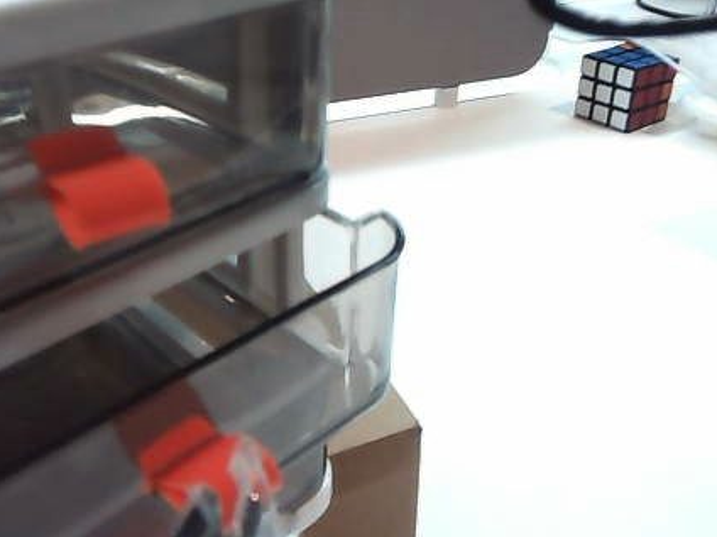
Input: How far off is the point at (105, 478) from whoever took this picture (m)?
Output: 0.169 metres
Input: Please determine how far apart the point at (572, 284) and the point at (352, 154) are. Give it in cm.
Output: 25.4 centimetres
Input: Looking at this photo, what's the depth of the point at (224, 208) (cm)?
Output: 18.2 centimetres
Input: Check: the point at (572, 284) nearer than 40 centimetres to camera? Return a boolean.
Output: false
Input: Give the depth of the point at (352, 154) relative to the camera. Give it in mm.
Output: 687 millimetres
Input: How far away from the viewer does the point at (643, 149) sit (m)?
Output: 0.692 metres
